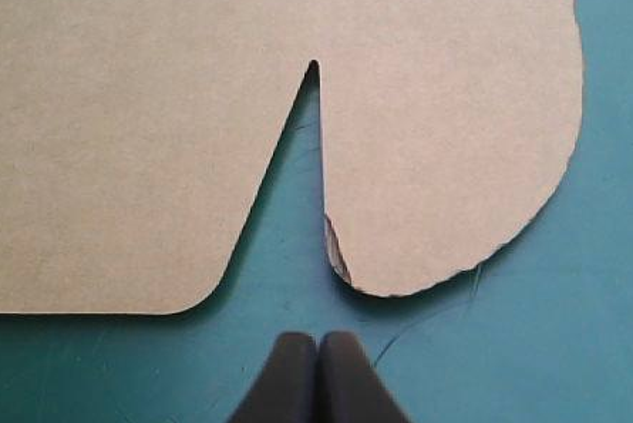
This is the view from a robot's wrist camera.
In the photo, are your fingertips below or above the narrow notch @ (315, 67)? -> below
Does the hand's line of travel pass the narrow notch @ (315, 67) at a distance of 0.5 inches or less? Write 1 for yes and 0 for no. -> 0
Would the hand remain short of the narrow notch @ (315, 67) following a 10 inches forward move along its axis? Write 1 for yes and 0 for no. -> 0
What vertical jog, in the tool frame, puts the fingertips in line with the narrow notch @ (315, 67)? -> up 1.1 inches
